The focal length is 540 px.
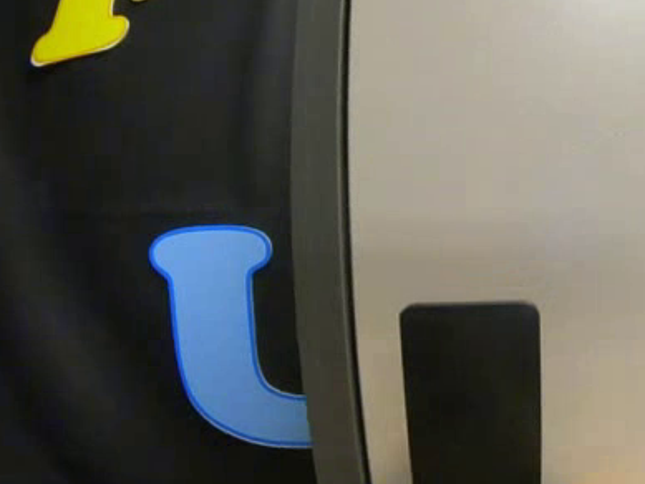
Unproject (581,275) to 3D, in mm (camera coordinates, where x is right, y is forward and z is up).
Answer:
(70, 136, -10)

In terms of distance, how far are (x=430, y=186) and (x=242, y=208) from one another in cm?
50.5

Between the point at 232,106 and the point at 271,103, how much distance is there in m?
0.05

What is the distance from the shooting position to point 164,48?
68.3cm

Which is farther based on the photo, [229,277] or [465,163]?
[229,277]

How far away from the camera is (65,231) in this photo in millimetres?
669

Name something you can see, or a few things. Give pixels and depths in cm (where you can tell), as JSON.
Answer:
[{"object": "dark edge strip", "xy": [322, 148]}, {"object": "black upright handle", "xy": [471, 398]}, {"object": "black booth cloth", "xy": [68, 314], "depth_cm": 64.9}]

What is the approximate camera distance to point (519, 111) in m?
0.14

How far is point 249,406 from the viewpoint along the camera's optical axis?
0.59m

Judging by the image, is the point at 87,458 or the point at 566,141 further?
the point at 87,458

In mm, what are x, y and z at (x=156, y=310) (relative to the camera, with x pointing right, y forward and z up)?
(-205, 636, -90)

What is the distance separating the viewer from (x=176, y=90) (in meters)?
0.67

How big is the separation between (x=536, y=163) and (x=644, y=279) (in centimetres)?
4.9

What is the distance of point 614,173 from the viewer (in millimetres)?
133

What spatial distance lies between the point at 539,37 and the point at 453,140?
0.04 meters

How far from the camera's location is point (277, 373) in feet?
1.95

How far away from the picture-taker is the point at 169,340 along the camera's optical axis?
627 mm
